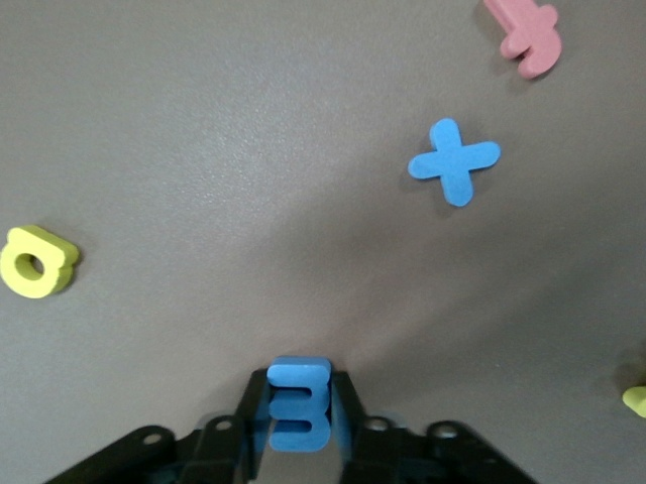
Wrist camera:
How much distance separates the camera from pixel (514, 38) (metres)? 0.125 metres from the camera.
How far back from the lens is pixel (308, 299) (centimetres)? 15.1 centimetres, roughly.
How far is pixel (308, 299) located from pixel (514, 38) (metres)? About 0.113 metres, straight-line.
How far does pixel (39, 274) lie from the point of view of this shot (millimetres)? Close to 157 millimetres.
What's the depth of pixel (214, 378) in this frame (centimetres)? I'd say 15.8 centimetres.
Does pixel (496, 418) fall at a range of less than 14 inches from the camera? yep
